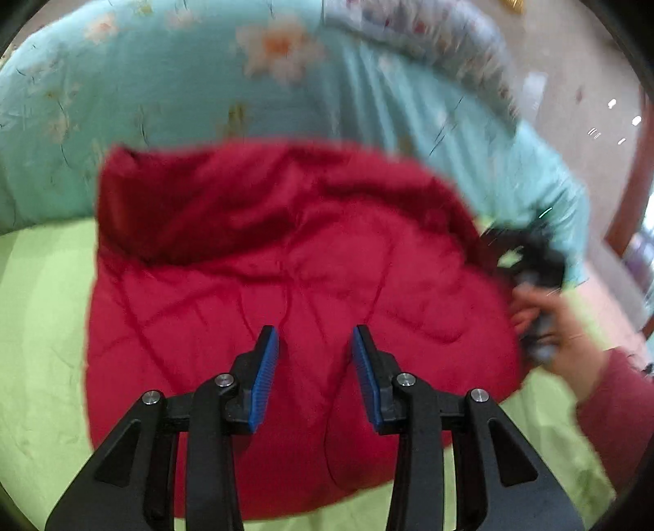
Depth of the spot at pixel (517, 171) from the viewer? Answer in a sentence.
Relative to the camera, the spot at pixel (517, 171) sits at a depth of 52.2 cm.
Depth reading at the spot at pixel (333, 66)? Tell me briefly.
The depth of the spot at pixel (333, 66) is 25.3 cm.
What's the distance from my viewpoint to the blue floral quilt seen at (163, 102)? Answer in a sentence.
The blue floral quilt seen at (163, 102) appears at a camera distance of 21.5 cm.
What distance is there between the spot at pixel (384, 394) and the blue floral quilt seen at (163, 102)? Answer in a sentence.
The spot at pixel (384, 394) and the blue floral quilt seen at (163, 102) sit about 34.7 cm from each other.
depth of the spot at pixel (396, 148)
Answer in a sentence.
Looking through the camera, the spot at pixel (396, 148) is about 36.5 cm away.
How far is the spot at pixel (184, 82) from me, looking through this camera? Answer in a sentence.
The spot at pixel (184, 82) is at a depth of 20.9 cm.
